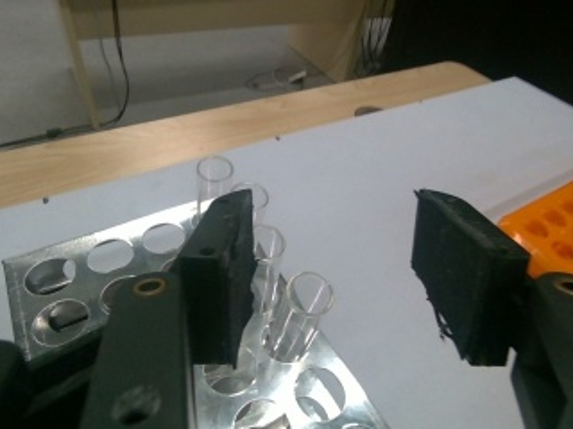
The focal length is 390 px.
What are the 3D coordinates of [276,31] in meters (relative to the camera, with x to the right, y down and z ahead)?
(-0.059, -1.123, 2.371)

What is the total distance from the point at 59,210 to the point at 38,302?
152 millimetres

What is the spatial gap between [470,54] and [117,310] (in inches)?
57.89

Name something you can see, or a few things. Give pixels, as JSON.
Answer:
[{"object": "glass tubes", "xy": [296, 313]}]

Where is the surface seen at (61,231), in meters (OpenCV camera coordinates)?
(-0.153, 0.012, 0.267)

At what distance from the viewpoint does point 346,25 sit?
1.732 meters

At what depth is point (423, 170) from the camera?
0.362 meters

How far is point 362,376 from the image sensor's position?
0.216 m

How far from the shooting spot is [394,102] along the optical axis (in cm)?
49.2

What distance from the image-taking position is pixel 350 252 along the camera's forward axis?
280 mm

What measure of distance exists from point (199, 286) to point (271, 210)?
0.750ft

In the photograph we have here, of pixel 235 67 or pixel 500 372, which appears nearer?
pixel 500 372

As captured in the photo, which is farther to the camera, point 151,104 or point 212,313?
point 151,104

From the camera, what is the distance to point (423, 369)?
0.223 metres

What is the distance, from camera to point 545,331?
0.207 feet

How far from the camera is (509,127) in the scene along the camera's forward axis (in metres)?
0.438

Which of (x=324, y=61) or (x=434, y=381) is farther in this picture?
(x=324, y=61)

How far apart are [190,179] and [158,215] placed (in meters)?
0.133
